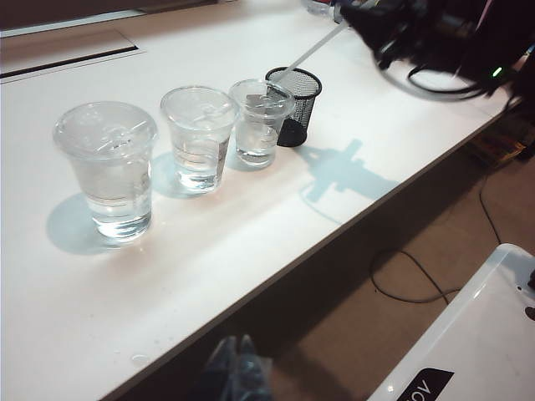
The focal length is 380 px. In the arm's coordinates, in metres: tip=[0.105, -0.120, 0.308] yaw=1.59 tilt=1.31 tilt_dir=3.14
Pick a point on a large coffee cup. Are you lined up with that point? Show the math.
Large coffee cup: pixel (107, 167)
Going straight down, the gripper lands: below the picture
Gap right in the picture ≈ -0.137 m
Gap up in the picture ≈ 0.240 m
Picture right, in the arm's axes = (cos(yaw), sin(yaw)) = (cos(1.59), sin(1.59)) = (-0.019, 1.000)
Picture up, in the arm's axes = (-sin(yaw), cos(yaw)) = (-1.000, -0.019)
Move = gap right × picture right + gap up × picture up = -0.137 × (-0.019, 1.000) + 0.240 × (-1.000, -0.019) = (-0.237, -0.142) m
Goal = tip + move = (0.105, -0.120) + (-0.237, -0.142) = (-0.132, -0.262) m
Distance to move = √((-0.237)² + (-0.142)²) = 0.276 m
Lined up (within 0.02 m)? 0.276 ≥ 0.02, so no
